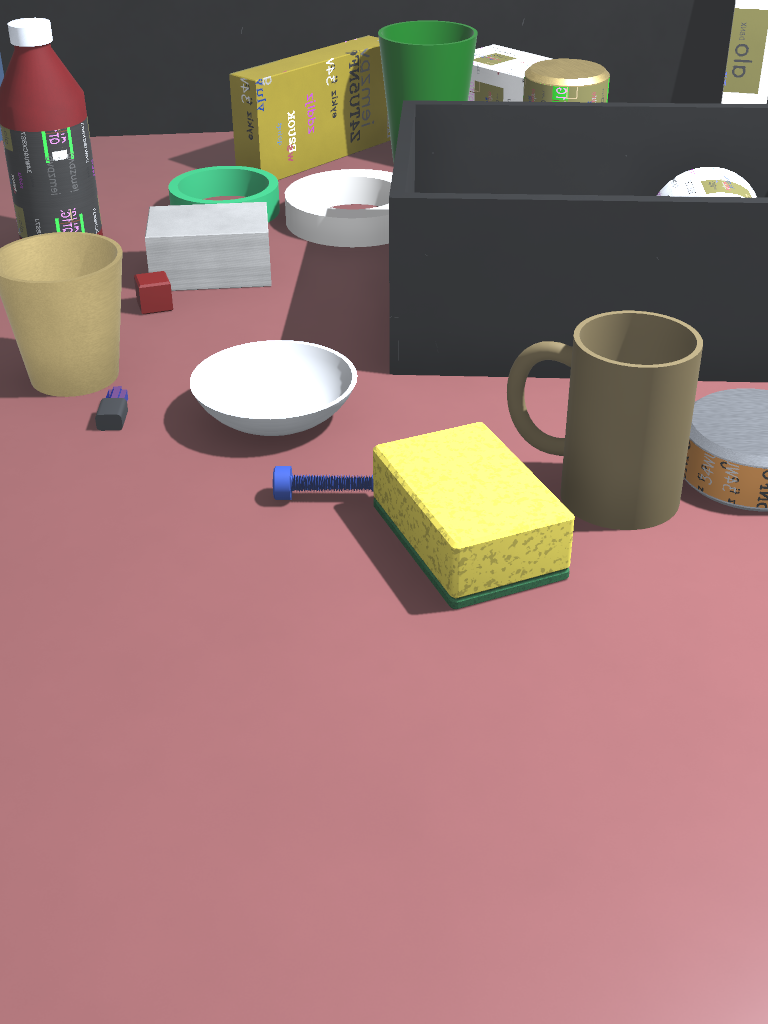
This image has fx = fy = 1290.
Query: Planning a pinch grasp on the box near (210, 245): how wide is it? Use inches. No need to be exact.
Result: roughly 3 in
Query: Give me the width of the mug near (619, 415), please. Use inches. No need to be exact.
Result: roughly 4 in
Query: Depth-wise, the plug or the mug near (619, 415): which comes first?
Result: the mug
